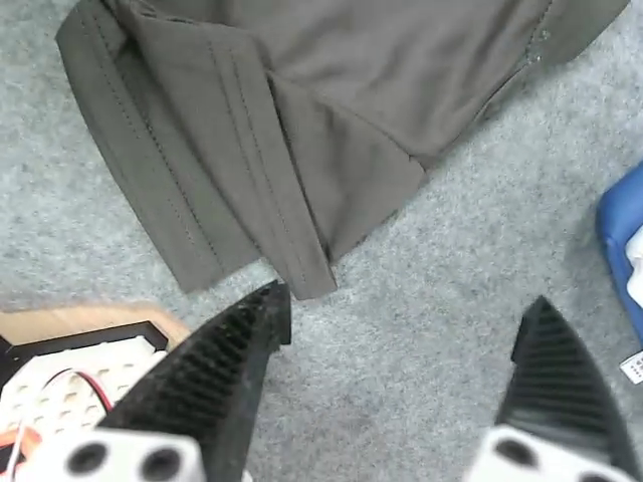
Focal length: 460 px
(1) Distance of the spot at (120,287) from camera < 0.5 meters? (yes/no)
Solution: Yes.
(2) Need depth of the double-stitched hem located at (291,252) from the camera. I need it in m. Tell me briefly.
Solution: Estimated at 0.200 meters.
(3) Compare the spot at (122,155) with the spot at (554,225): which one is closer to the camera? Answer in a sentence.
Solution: That's the spot at (122,155).
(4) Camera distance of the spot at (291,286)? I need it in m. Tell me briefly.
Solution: Roughly 0.204 meters from the viewpoint.
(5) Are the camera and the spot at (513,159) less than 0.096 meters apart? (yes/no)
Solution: No.
